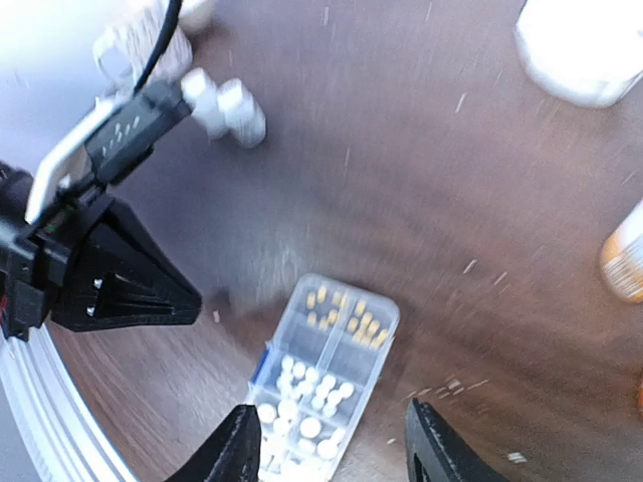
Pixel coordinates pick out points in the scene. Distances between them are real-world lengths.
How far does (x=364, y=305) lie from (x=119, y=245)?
0.501 ft

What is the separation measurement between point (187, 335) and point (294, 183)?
0.153 m

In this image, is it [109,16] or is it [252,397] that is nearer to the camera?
[252,397]

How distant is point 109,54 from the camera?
368mm

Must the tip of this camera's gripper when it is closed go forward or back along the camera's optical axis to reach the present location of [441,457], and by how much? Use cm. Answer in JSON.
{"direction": "back", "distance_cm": 2.7}

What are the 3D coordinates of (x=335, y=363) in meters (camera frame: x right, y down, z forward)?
(0.006, 0.079, 0.206)

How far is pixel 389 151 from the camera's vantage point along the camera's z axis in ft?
0.895

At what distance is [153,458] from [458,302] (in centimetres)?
25.5

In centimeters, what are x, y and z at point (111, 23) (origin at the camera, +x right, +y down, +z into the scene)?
(-42.3, -42.3, 48.4)

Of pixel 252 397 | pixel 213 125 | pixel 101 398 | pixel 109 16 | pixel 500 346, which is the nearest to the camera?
pixel 500 346

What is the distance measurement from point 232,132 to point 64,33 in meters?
0.476

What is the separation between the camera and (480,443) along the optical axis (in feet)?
0.527

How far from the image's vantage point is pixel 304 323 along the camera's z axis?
0.732 feet

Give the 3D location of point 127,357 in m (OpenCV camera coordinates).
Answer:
(-0.174, 0.104, 0.251)

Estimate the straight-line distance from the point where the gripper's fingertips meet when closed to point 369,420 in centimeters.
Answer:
11.1

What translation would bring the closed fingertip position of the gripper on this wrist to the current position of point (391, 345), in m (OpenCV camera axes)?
(0.039, 0.012, 0.111)

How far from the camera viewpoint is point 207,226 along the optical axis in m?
0.289

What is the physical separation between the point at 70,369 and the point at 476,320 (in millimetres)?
370

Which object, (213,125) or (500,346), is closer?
(500,346)

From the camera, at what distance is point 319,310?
0.738 feet

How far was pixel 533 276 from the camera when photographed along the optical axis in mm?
195

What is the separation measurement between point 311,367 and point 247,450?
0.126m

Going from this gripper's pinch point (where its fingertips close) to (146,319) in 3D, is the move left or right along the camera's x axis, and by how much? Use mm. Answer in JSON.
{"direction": "left", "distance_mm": 108}

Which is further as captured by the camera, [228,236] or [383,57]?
[383,57]

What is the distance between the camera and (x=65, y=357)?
0.885 feet

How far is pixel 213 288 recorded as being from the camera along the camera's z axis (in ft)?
0.846

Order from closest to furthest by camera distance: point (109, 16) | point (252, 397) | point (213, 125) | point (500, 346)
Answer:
point (500, 346), point (252, 397), point (213, 125), point (109, 16)
